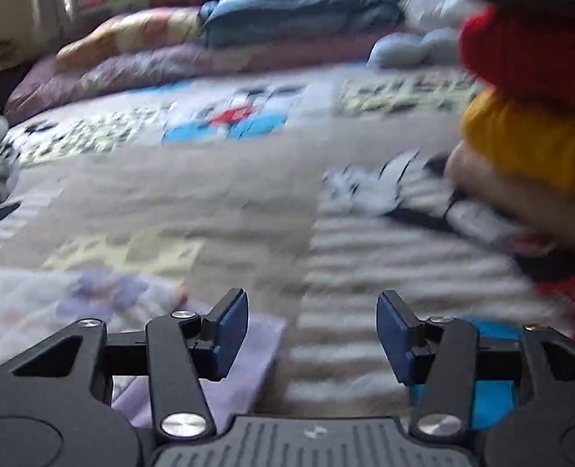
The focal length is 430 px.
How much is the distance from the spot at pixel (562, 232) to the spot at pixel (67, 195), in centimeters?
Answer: about 48.1 centimeters
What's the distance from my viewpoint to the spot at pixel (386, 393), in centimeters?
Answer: about 17.6 centimeters
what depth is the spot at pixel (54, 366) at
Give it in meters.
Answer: about 0.078 meters
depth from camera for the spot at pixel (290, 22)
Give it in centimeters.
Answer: about 109.6 centimeters
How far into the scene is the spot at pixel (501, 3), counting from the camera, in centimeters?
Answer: about 21.4 centimeters
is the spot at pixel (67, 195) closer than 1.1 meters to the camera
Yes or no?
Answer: yes
